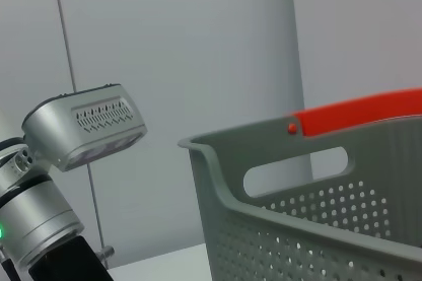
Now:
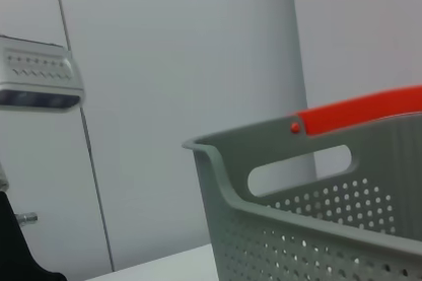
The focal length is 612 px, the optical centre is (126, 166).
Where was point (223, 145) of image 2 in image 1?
[219, 145]
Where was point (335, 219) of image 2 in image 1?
[330, 222]
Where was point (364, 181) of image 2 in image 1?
[360, 183]
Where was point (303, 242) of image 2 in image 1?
[298, 245]
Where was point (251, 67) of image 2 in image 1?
[249, 66]
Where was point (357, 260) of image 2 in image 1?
[351, 263]
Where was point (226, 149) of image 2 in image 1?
[222, 149]
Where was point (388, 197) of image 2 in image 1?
[383, 200]
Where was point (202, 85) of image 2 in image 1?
[199, 84]
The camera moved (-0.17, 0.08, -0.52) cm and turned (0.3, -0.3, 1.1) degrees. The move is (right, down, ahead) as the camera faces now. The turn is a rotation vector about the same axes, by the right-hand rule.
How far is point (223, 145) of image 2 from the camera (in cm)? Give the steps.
Same point in image 1: (219, 145)
Lens distortion: small
With the camera's turn undone = (219, 145) rotated by (-0.3, 0.3, -1.1) degrees = (222, 146)
Shift in x = 222 - 223 = -1 px, too small to triangulate
Depth ≈ 51.7 cm
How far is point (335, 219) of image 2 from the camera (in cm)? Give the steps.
Same point in image 1: (330, 222)
Lens distortion: small
With the camera's turn undone = (330, 222) rotated by (-0.3, 0.3, -1.1) degrees = (335, 221)
Shift in y = 221 - 219 = 2 px, too small to triangulate
Depth ≈ 56.4 cm
